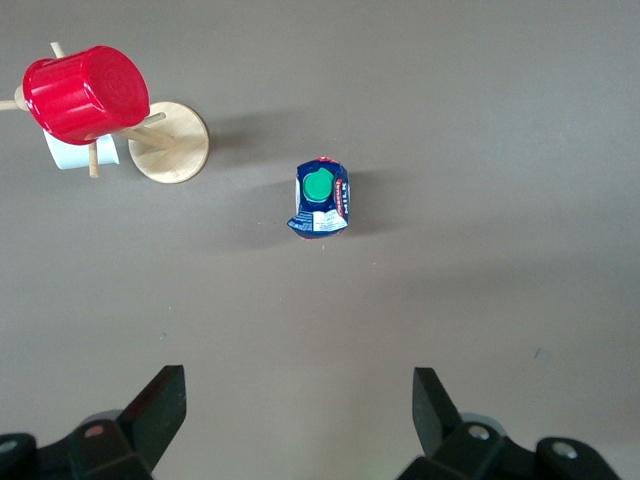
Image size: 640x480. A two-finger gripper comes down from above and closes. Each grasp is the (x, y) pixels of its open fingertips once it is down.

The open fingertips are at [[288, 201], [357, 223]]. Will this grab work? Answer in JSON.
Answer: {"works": true}

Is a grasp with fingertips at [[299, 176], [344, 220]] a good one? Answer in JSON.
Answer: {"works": false, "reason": "too_narrow"}

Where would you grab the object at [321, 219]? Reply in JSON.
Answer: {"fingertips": [[290, 199], [353, 198]]}

